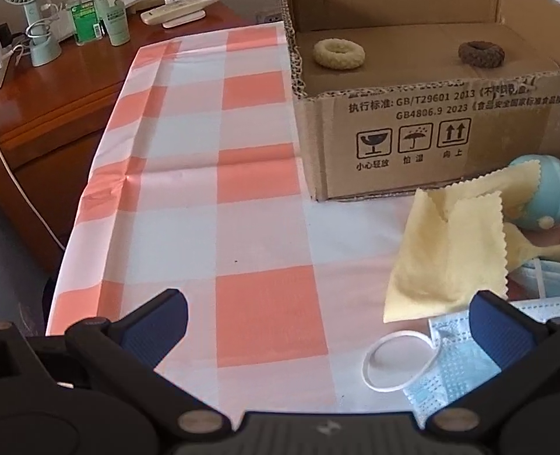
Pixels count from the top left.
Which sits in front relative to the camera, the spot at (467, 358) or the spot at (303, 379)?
spot at (467, 358)
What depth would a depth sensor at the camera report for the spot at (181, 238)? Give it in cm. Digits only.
26.5
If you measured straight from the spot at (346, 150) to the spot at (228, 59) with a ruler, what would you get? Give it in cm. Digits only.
24.1
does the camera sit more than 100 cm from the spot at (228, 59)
No.
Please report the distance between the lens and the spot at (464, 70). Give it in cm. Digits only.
32.7
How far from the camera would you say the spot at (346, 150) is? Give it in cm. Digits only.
23.8
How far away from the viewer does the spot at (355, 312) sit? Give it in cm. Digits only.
22.0
